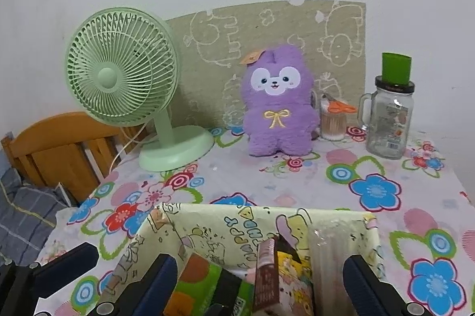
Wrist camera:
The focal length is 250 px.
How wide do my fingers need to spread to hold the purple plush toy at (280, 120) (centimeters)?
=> 12.0 centimeters
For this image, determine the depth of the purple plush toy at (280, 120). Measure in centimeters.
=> 41.4 centimeters
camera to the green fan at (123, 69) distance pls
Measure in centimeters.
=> 29.6 centimeters
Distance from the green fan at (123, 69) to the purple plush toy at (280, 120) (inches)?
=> 10.7 inches
